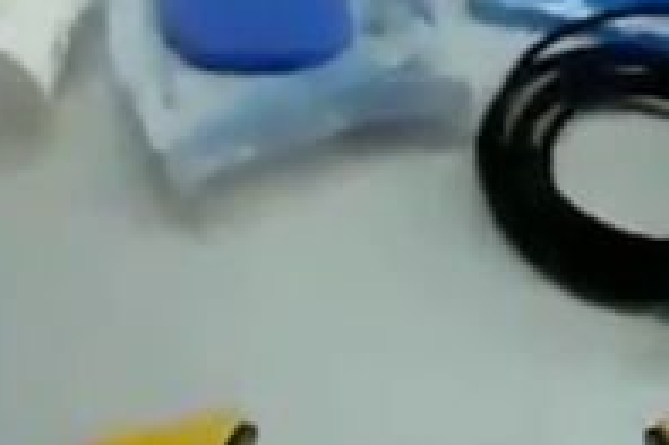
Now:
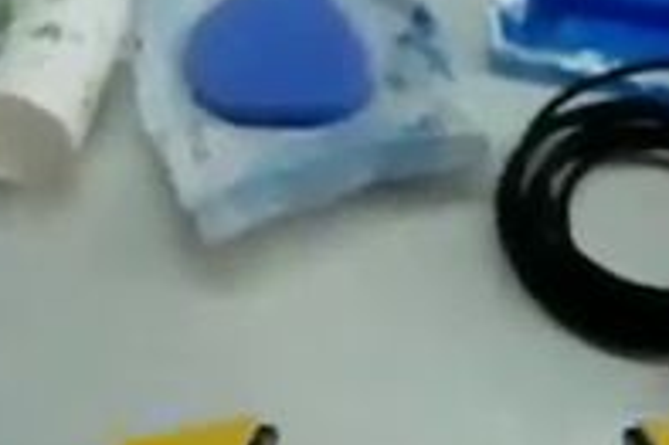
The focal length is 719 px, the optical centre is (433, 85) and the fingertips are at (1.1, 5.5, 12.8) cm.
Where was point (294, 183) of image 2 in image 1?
[268, 128]
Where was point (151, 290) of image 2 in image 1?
[120, 240]
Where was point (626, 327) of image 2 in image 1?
[613, 277]
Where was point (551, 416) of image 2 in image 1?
[537, 368]
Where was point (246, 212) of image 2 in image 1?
[217, 157]
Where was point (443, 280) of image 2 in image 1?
[421, 226]
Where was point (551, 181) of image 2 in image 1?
[534, 127]
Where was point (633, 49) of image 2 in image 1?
out of view
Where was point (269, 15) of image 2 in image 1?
out of view
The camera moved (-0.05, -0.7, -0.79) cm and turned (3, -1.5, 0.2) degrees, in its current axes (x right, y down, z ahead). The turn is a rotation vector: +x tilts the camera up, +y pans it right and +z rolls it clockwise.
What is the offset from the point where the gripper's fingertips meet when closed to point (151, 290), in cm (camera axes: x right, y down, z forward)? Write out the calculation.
In image 1: (120, 240)
Lens distortion: too large to triangulate
Estimated depth ≈ 22.4 cm
Right of the camera ≈ -9.6 cm
Down from the camera ≈ 7.0 cm
Offset = (right, down, depth) − fingertips = (-9.6, 7.0, 22.4) − (1.1, 5.5, 12.8) = (-10.7, 1.5, 9.6) cm
If I closed now, would that point be between the fingertips? no
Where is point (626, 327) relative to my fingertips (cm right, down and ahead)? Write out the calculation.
In image 1: (613, 277)
Lens distortion: too large to triangulate
Estimated depth ≈ 19.3 cm
Right of the camera ≈ 5.5 cm
Down from the camera ≈ 7.0 cm
Offset = (right, down, depth) − fingertips = (5.5, 7.0, 19.3) − (1.1, 5.5, 12.8) = (4.4, 1.5, 6.5) cm
If I closed now, would that point be between the fingertips? no
